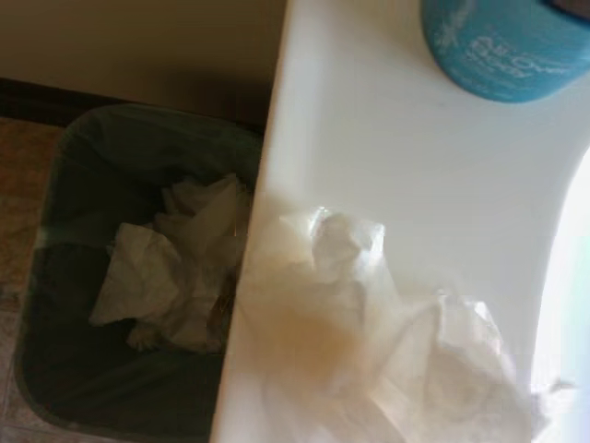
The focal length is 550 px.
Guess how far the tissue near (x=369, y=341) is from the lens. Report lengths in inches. 6.3
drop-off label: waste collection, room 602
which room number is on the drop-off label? room 602
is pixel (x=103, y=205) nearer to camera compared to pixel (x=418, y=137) no
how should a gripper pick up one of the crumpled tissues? pinch it gently by a raised fold
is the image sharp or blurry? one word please blurry
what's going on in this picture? it's a view from above of a white counter with crumpled white tissues and part of a blue container on it, next to a lined bin with more tissues inside.
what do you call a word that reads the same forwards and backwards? it's called a palindrome.
